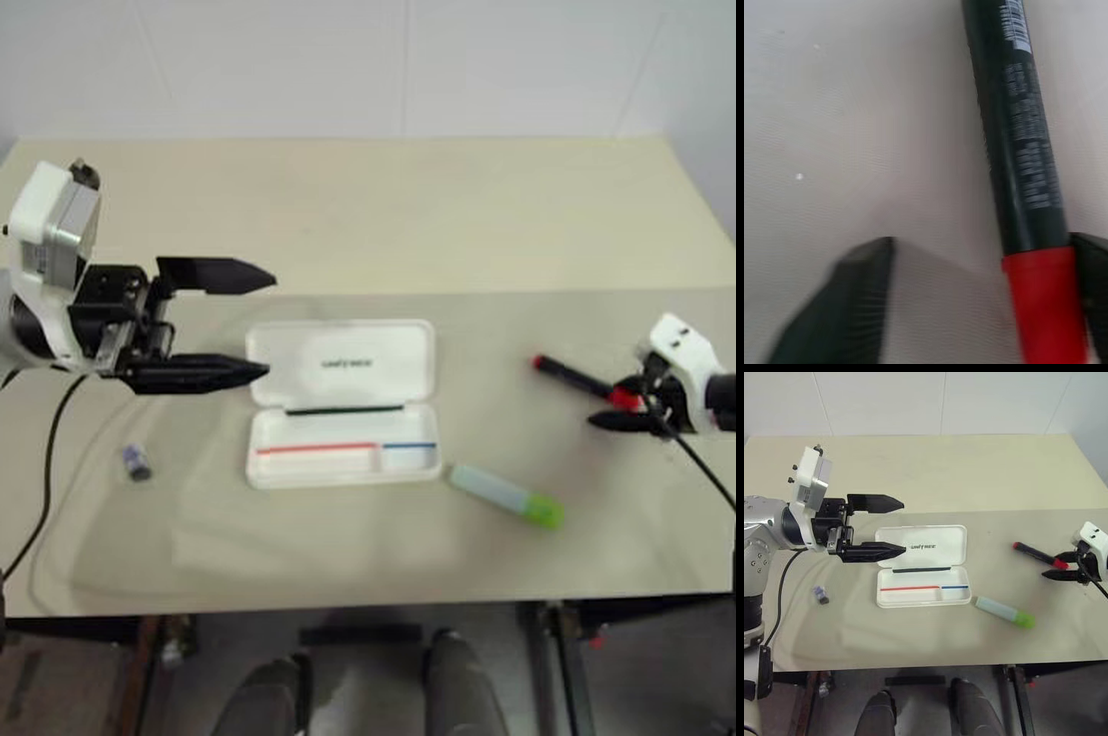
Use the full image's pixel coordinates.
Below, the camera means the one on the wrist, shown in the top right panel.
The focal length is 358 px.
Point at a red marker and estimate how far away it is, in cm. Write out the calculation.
Location: (1028, 194)
Opposite edges: (994, 197), (1060, 186)
Apparent span = √((1060 - 994)² + (197 - 186)²) = 67 px
True span ≈ 1.7 cm
Depth = focal length · true span / apparent span = 358 · 1.7 / 67 = 9.1 cm
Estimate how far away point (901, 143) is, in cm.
10.3
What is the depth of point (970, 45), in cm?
9.8
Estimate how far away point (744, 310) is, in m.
0.092
